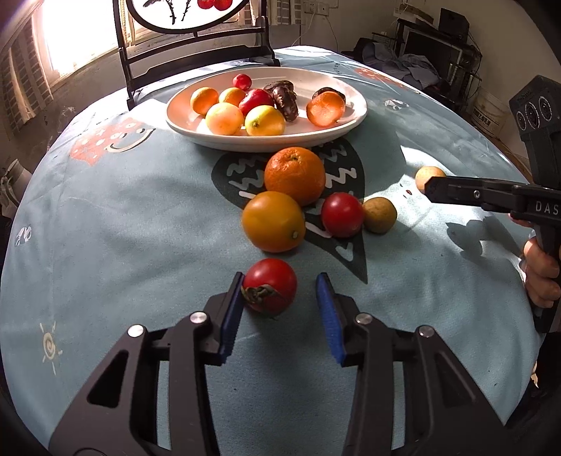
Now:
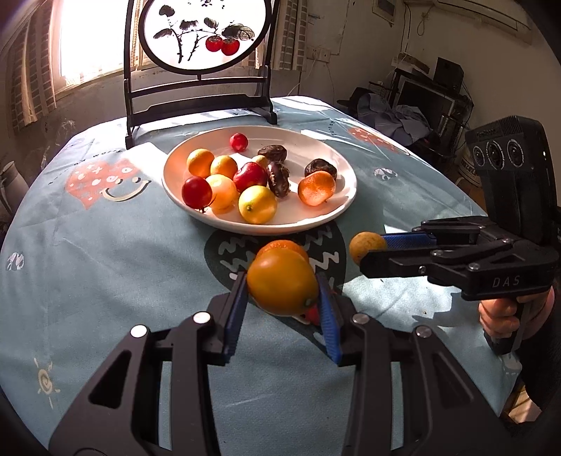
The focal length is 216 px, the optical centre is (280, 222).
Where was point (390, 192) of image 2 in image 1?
[402, 119]
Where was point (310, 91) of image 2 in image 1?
[312, 42]
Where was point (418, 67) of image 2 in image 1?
[421, 17]
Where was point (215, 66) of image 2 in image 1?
[210, 22]
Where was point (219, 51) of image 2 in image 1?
[212, 7]
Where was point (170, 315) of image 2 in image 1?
[174, 241]
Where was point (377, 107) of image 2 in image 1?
[382, 56]
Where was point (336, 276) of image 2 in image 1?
[355, 190]
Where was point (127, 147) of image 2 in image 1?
[129, 109]
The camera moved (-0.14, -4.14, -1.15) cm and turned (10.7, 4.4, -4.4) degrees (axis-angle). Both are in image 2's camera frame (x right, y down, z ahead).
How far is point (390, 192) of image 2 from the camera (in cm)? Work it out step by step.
Match in image 1: (402, 119)
Lens distortion: too large to triangulate
Depth by eye ≈ 31.4 cm
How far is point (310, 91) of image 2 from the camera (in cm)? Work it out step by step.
Match in image 1: (312, 42)
Lens distortion: too large to triangulate
Depth by eye ≈ 114.3 cm
